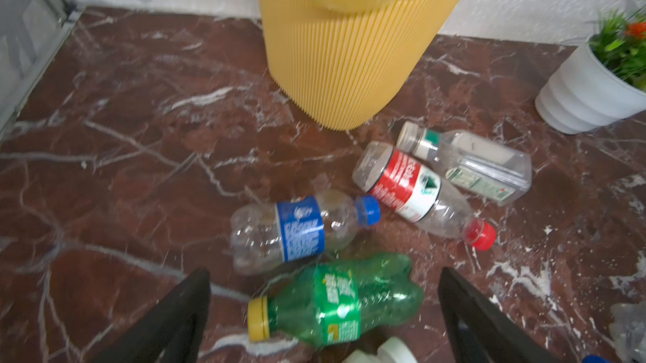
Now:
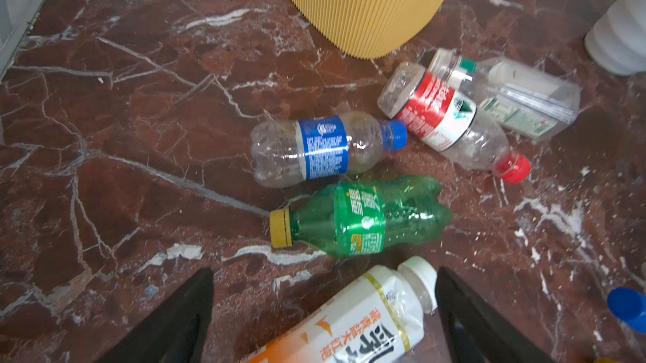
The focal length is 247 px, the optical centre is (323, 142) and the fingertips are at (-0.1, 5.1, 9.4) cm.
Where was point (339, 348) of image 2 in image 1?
out of view
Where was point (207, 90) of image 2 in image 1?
[190, 170]
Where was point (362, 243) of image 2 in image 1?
[339, 333]
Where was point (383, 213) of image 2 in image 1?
[358, 298]
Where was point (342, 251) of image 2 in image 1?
[320, 341]
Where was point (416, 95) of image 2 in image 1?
[386, 172]
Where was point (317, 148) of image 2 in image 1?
[294, 232]
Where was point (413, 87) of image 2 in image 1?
[383, 166]
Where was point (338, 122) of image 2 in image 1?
[314, 205]
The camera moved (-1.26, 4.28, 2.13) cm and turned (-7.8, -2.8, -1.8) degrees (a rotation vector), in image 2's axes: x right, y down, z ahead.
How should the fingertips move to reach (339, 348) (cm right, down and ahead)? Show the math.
Same point in image 1: out of view, so can't triangulate
Estimated depth ≈ 17.6 cm
Right of the camera ≈ 1.2 cm
Down from the camera ≈ 13.7 cm
Offset = (right, down, depth) - fingertips = (1.2, 13.7, 17.6) - (-0.1, 5.1, 9.4) = (1.3, 8.6, 8.2) cm
Would the fingertips close on that exact spot? no
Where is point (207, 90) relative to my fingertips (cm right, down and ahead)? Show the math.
Same point in image 1: (190, 170)
Lens distortion: small, but non-square pixels can throw off triangulation
Estimated depth ≈ 29.7 cm
Right of the camera ≈ -14.0 cm
Down from the camera ≈ -5.9 cm
Offset = (right, down, depth) - fingertips = (-14.0, -5.9, 29.7) - (-0.1, 5.1, 9.4) = (-13.9, -11.0, 20.3) cm
Would the fingertips close on that exact spot? no
